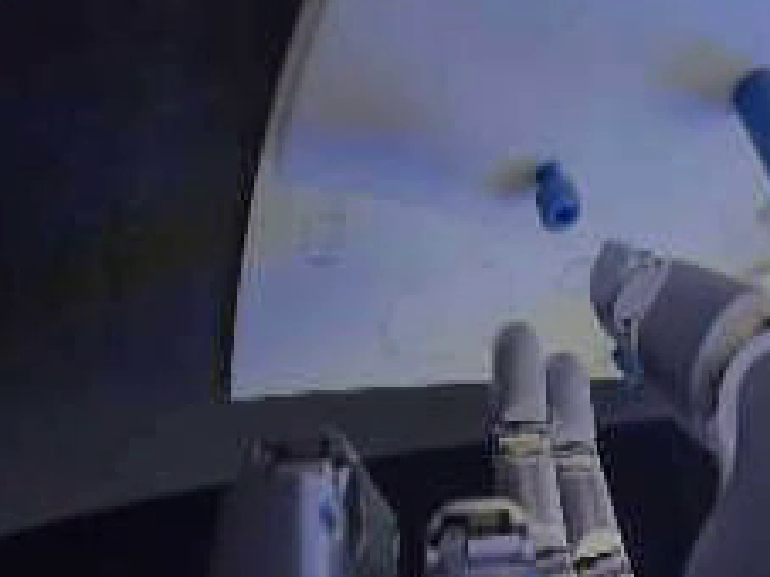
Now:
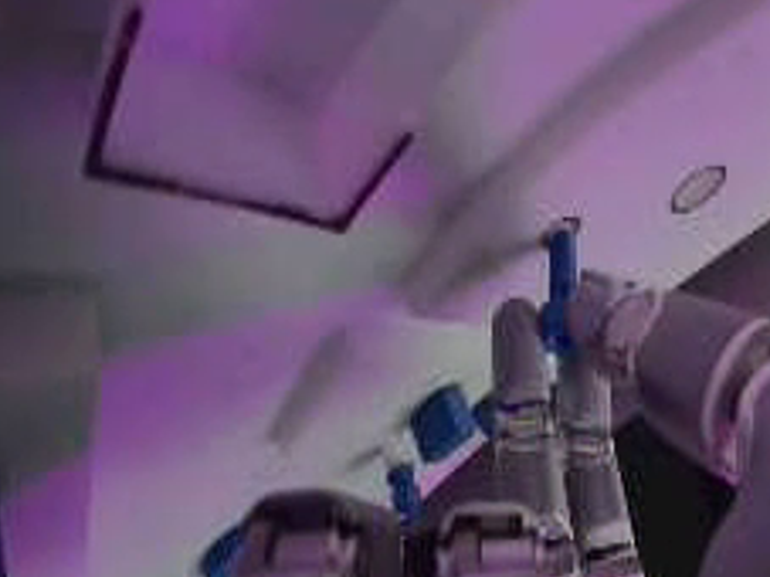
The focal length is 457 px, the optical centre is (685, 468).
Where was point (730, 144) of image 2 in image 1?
out of view
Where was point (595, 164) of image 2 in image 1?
out of view
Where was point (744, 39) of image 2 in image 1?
out of view
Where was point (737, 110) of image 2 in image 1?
out of view
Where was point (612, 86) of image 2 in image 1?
out of view
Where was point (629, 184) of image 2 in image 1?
out of view
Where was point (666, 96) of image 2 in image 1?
out of view
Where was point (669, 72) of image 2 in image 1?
out of view
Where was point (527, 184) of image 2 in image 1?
out of view
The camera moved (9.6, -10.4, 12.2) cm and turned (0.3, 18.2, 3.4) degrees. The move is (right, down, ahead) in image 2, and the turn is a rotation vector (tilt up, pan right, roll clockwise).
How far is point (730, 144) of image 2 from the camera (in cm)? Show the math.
In image 1: out of view, so can't triangulate
Depth by eye ~ 13.7 cm
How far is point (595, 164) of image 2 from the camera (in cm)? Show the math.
In image 1: out of view, so can't triangulate
Depth by eye ~ 10.4 cm
